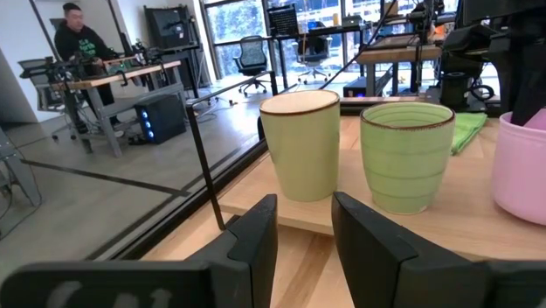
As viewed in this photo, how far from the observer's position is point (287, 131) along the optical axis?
1.003ft

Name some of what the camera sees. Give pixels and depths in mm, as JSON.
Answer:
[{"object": "mugs", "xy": [405, 153], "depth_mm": 259}]

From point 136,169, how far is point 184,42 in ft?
6.710

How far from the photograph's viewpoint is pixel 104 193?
245.6cm

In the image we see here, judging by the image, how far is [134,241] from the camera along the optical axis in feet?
1.223

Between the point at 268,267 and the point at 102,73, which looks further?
the point at 102,73

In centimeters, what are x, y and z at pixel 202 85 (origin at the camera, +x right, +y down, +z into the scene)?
(-126.6, -122.7, 508.5)

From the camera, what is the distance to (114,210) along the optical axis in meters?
2.184

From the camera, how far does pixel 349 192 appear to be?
350 mm

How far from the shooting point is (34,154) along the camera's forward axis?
12.286 ft

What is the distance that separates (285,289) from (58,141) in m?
4.991

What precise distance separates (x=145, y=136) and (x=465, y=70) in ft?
10.924

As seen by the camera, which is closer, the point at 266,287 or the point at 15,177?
the point at 266,287

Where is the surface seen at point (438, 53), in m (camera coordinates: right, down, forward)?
(1.011, -0.613, 1.707)

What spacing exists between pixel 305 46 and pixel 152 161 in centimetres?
288.3

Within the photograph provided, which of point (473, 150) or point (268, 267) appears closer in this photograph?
point (268, 267)

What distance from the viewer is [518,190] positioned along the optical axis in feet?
0.850

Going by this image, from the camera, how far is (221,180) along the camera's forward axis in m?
0.499
